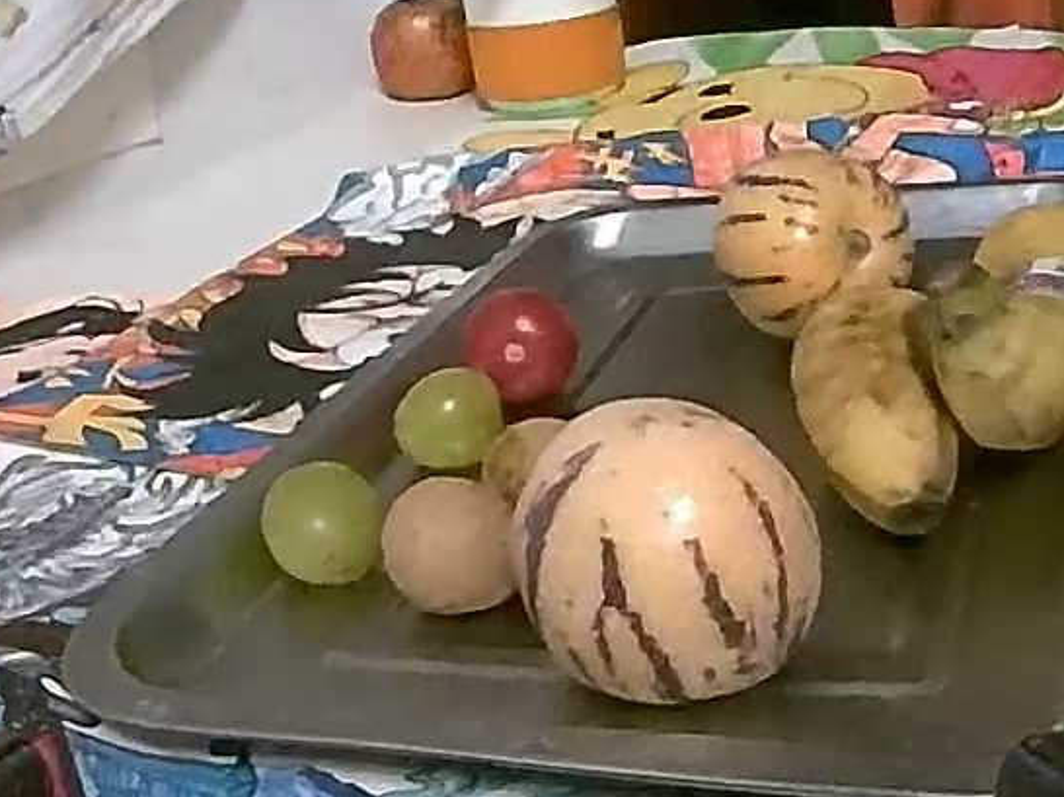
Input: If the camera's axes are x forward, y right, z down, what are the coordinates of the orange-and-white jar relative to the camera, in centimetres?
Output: (68.5, 1.0, -18.7)
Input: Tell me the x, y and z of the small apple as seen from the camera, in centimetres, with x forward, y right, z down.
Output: (75.2, -5.4, -18.6)
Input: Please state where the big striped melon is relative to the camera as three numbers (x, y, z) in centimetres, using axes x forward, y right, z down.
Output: (21.9, 2.2, 2.3)
